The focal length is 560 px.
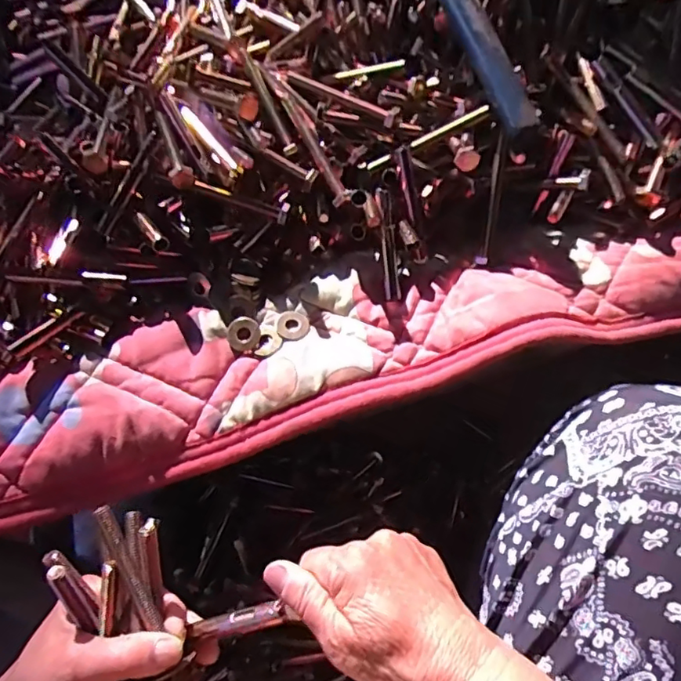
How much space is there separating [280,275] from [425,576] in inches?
9.75

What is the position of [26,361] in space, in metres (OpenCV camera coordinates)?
(-0.221, 0.015, 0.392)

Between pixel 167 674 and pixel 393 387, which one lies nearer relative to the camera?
pixel 167 674

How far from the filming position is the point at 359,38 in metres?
0.480

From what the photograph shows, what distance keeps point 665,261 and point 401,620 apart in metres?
0.329

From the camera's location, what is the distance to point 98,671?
10.79 inches

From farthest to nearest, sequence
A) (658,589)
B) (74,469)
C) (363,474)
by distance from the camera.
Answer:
(363,474)
(74,469)
(658,589)

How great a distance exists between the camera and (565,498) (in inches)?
12.57

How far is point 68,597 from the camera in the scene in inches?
11.26

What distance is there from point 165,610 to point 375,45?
44.8 cm

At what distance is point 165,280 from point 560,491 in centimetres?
31.5

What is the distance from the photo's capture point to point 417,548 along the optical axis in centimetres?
30.1

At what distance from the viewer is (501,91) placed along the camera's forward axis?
409 mm

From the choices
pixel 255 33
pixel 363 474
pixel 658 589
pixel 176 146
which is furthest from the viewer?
pixel 363 474

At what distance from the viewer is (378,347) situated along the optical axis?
40.6cm

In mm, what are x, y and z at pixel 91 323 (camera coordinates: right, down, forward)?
(-183, -12, 410)

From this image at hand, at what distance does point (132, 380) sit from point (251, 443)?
95mm

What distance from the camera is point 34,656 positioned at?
11.37 inches

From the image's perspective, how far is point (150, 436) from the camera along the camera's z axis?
1.233 ft

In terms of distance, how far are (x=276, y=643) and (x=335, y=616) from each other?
34.8 centimetres

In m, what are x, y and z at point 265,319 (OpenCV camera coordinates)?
(-0.056, -0.015, 0.419)

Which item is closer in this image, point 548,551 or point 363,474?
point 548,551

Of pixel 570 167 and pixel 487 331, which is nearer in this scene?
pixel 487 331
